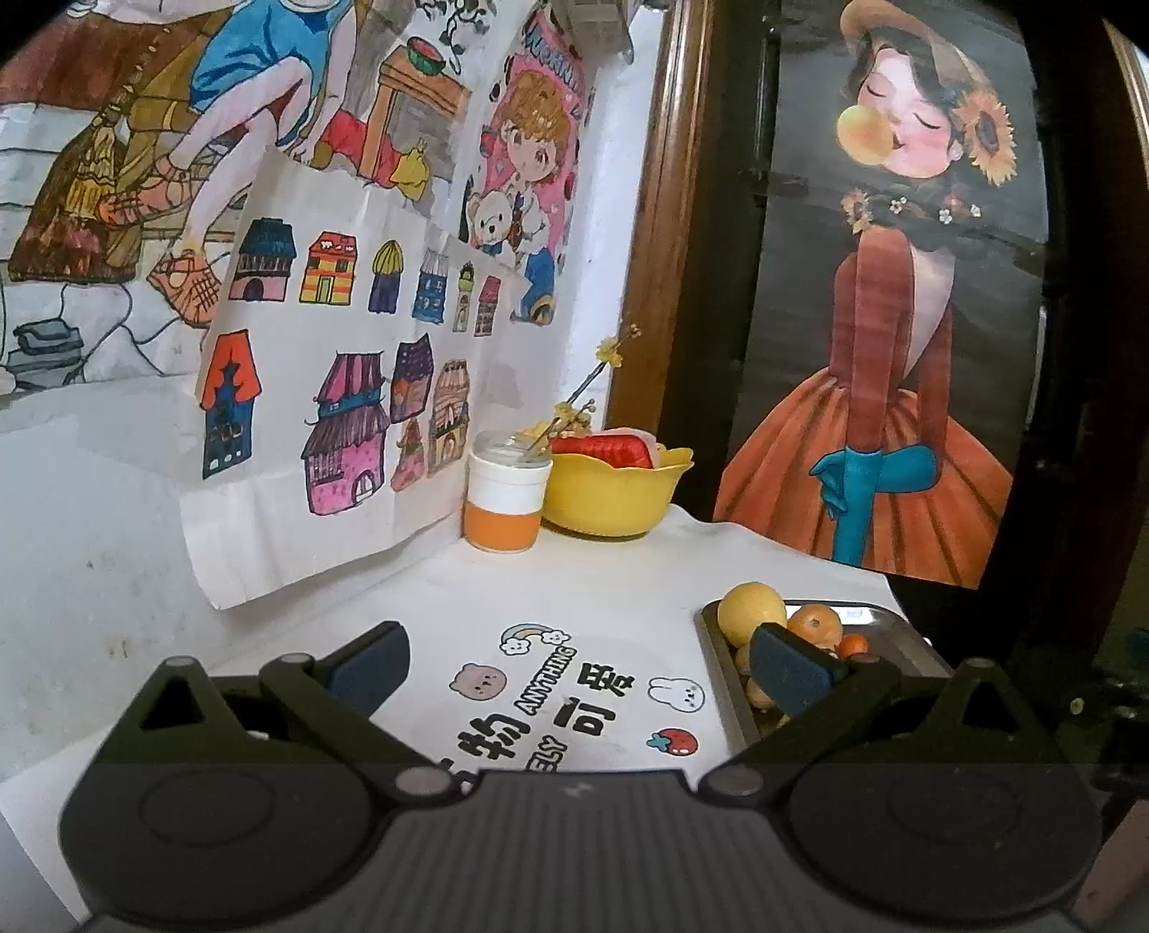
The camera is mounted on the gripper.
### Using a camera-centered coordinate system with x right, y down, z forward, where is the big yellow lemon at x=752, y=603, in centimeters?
[13.5, 8.2, 39.5]

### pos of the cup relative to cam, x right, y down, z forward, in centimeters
[-7.1, -1.4, 50.2]

